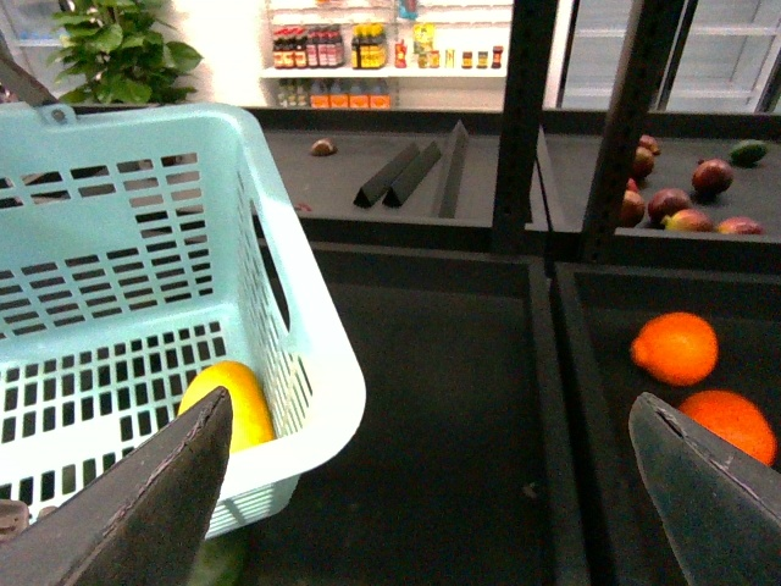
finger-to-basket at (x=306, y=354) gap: 15.1 cm.
